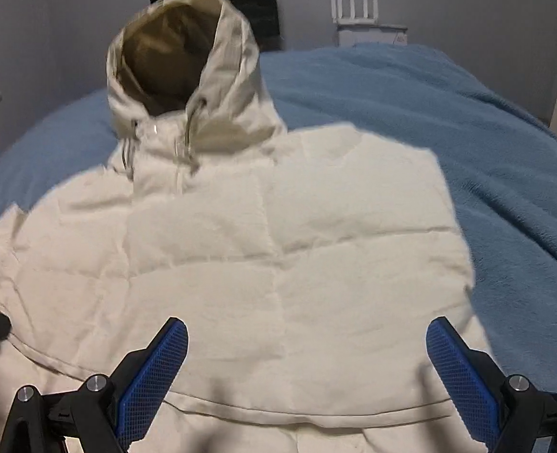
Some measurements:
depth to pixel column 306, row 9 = 1.317 m
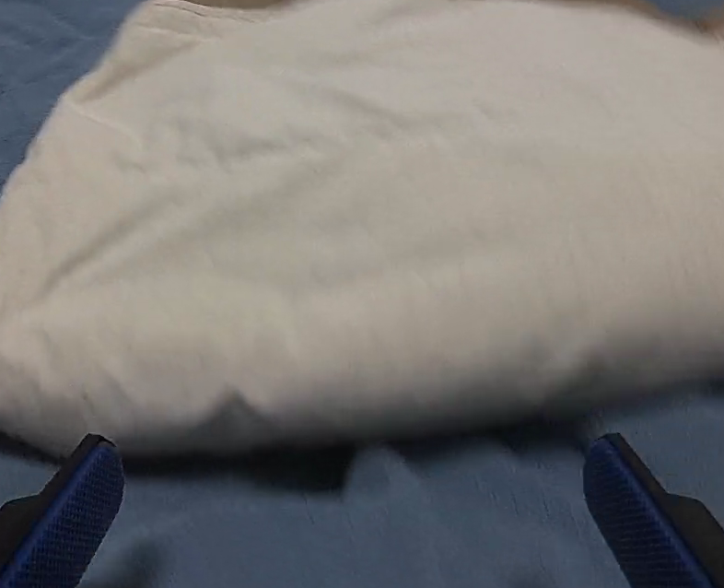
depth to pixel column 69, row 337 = 0.192 m
